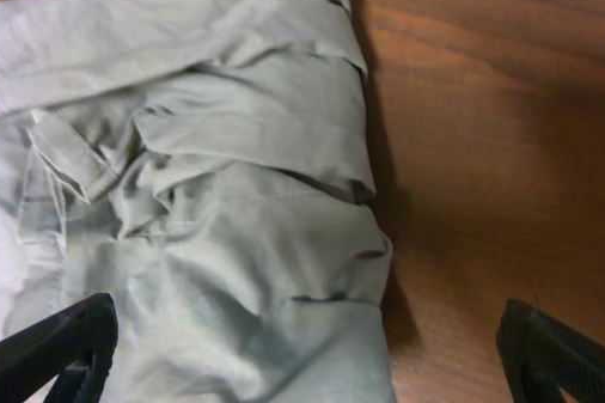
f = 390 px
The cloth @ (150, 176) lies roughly 13.6 cm from the fingertips.
